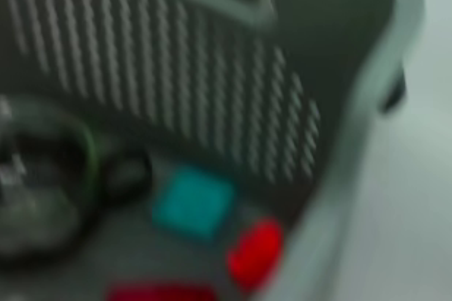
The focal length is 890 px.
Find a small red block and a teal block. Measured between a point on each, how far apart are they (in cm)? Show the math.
Small red block: at (253, 259), depth ≈ 41.5 cm
Teal block: at (195, 206), depth ≈ 43.8 cm
Difference in the image plane ≈ 3.8 cm
Depth difference = 43.8 - 41.5 = 2.3 cm
Straight-line distance = √(difference in the image plane² + depth difference²) = √(3.8² + 2.3²) = 4.4 cm
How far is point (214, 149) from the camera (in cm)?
44.1
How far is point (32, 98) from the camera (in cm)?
47.2
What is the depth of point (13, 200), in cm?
43.3
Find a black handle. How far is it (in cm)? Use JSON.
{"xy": [126, 171], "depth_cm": 44.6}
